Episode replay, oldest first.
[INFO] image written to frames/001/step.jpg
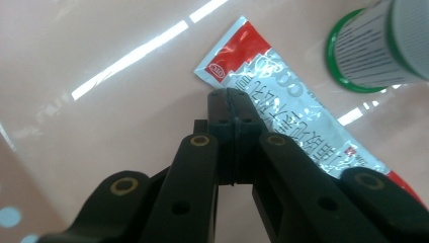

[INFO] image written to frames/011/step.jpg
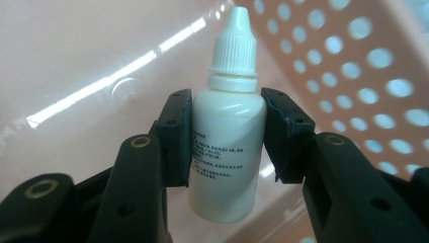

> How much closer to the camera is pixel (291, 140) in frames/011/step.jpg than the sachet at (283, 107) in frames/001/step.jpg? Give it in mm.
27 mm
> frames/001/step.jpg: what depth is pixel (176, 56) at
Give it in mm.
~107 mm
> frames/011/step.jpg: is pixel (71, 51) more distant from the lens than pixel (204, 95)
Yes
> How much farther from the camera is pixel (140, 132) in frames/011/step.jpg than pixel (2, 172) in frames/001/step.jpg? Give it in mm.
41 mm
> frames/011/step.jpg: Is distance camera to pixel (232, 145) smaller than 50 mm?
No
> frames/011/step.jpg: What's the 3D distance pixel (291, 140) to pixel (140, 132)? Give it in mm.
~100 mm
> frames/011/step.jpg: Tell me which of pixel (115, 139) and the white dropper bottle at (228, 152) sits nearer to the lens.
The white dropper bottle at (228, 152)
